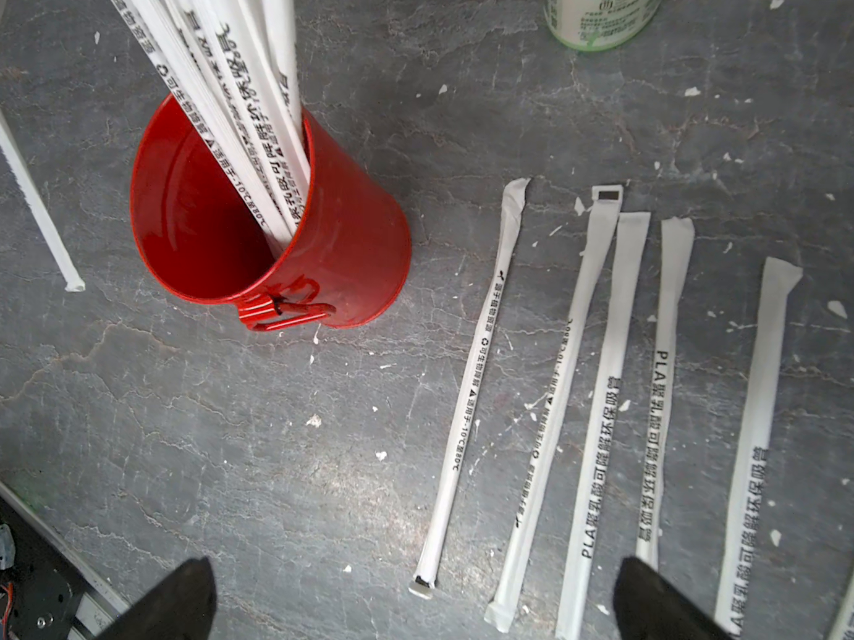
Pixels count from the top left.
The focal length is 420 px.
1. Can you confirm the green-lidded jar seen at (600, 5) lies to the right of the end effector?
Yep.
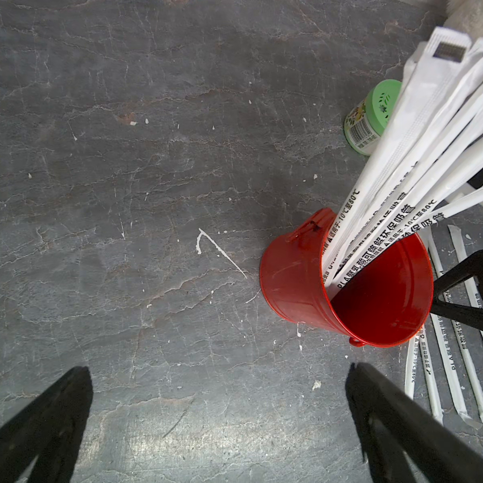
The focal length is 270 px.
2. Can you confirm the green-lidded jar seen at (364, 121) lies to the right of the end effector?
Yep.
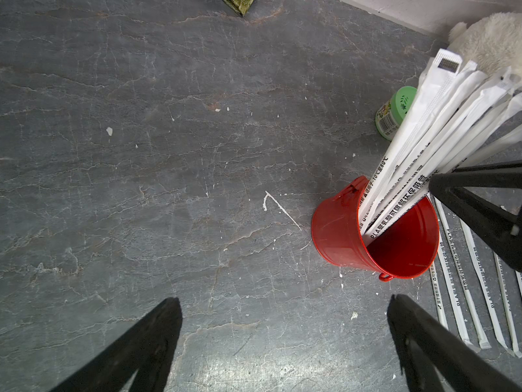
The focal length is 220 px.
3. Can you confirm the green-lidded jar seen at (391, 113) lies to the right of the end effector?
Yep.
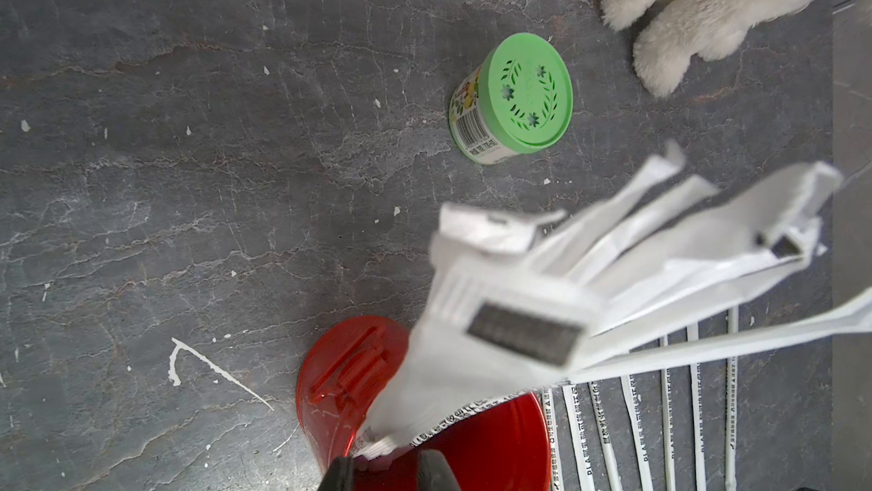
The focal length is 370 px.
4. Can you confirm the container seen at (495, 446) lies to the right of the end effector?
Yep.
